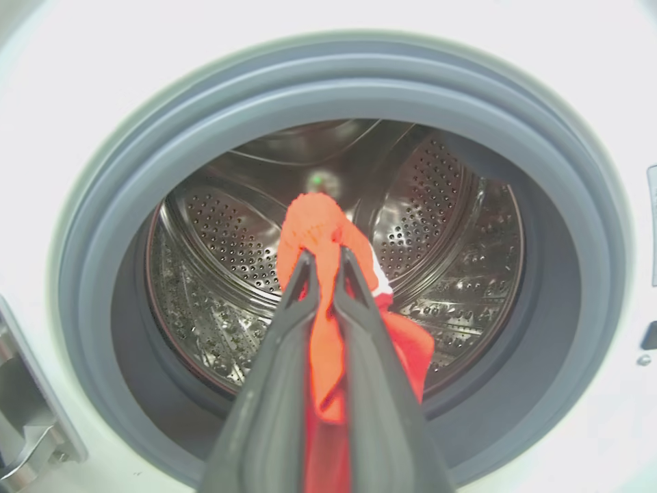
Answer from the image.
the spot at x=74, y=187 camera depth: 6.5 inches
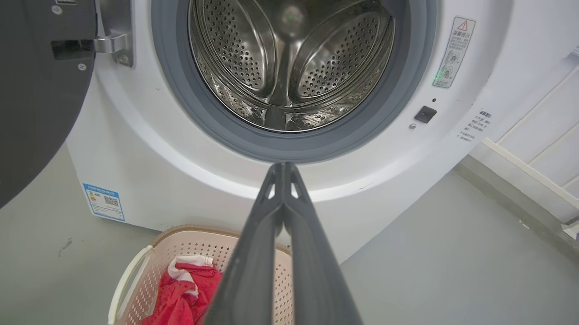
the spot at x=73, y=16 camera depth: 7.8 inches
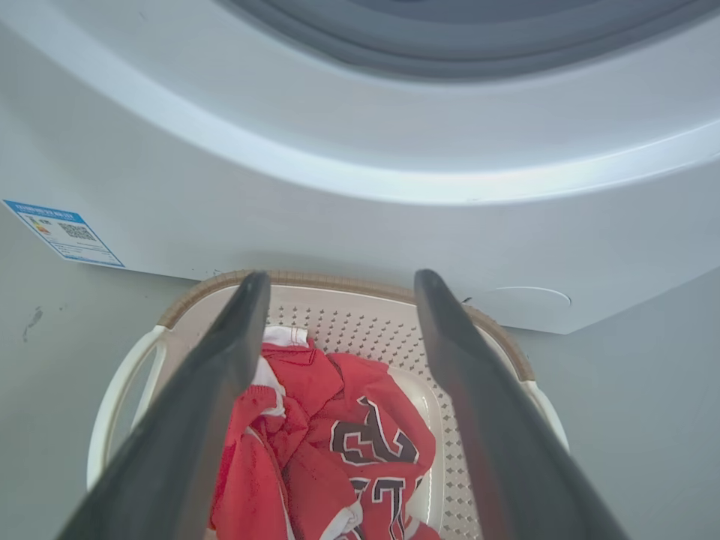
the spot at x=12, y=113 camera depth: 8.3 inches
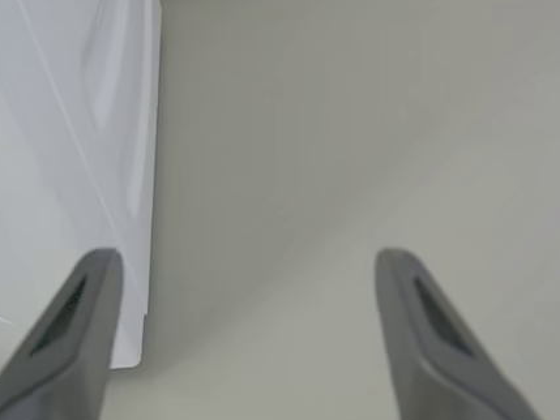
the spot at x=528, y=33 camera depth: 28.3 inches
